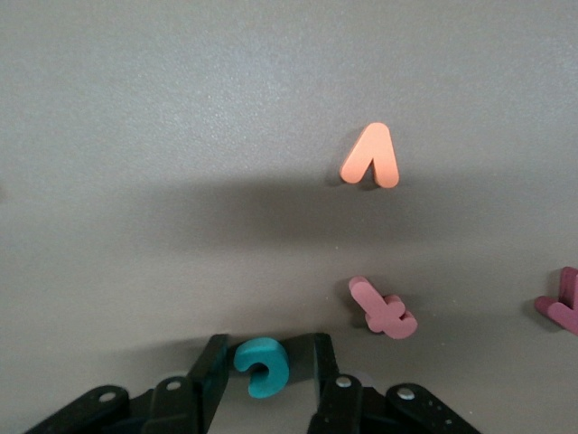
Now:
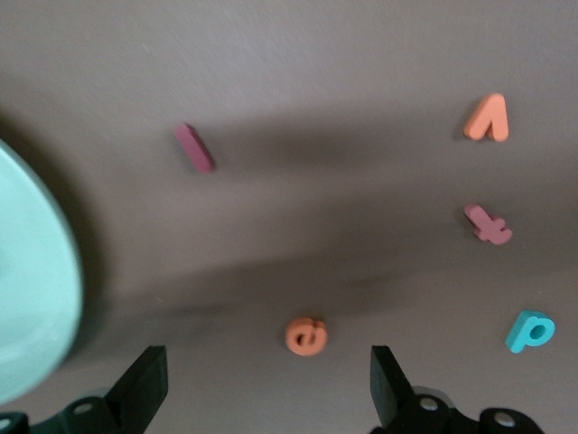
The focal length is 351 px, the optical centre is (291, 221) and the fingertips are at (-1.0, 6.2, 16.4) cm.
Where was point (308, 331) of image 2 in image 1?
out of view
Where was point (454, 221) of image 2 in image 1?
[334, 300]
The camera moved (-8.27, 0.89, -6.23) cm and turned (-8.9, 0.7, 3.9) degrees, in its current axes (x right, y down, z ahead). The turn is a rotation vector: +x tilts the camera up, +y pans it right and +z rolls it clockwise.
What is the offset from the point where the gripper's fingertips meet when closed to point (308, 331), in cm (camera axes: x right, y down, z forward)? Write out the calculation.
Match in image 1: out of view, so can't triangulate
Estimated depth ≈ 23.1 cm
Right of the camera = (x - centre x) × depth / focal length = (308 - 291) × 23.1 / 351 = 1.1 cm
Down from the camera = (y - centre y) × depth / focal length = (331 - 221) × 23.1 / 351 = 7.2 cm
From the fingertips = (right, down, depth) - fingertips = (1.1, 7.2, 23.1) - (-1.0, 6.2, 16.4) = (2.1, 1.0, 6.7) cm
Between the fingers? no
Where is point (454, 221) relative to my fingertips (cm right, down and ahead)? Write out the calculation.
Match in image 1: (334, 300)
Lens distortion: small
With the camera's turn undone = (334, 300) rotated by (8.9, -0.7, -3.9) degrees = (332, 241)
Shift in x = 332 - 454 = -122 px
Pixels from centre = 332 - 291 = 41 px
Depth = (focal length × move right - pixels from centre × move ahead) / shift = (351 × (-8.27) - 41 × (-6.23)) / (-122) = (-2902.77 - (-255.43)) / (-122) = -2647.34 / (-122) = 21.7 cm
Right of the camera = (x - centre x) × depth / focal length = (454 - 291) × 21.7 / 351 = 10.1 cm
Down from the camera = (y - centre y) × depth / focal length = (221 - 221) × 21.7 / 351 = 0.0 cm
From the fingertips = (right, down, depth) - fingertips = (10.1, 0.0, 21.7) - (-1.0, 6.2, 16.4) = (11.1, -6.2, 5.3) cm
Between the fingers? no
